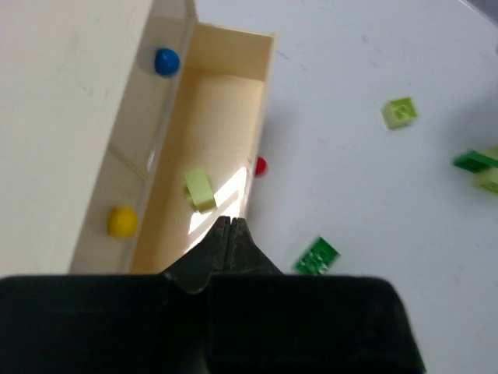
### With the photo rotated by two full turns, is the red knob at column 261, row 165 to the left or right of the blue knob at column 166, row 60?
(A) left (B) right
(B) right

### If objects were handed over in order from the top of the image to the bottom, which of the yellow knob at column 121, row 221 or the blue knob at column 166, row 60 would be handed over first?
(A) the blue knob (B) the yellow knob
(A) the blue knob

### Suppose the blue knob at column 166, row 60 leans over sideways onto the red knob at column 261, row 165. Which side of the blue knob at column 166, row 60 should be propped, right or left, camera's view?
(A) left (B) right
(B) right

### If this were one lens of a stereo pair, which would show the larger disparity between left and right images: the red knob at column 261, row 165 or the yellow knob at column 121, row 221?
(A) the yellow knob (B) the red knob
(A) the yellow knob

### If a sonar at the camera pinged, whose echo would come back last, the red knob at column 261, row 165 or the yellow knob at column 121, row 221?
(A) the red knob (B) the yellow knob
(A) the red knob

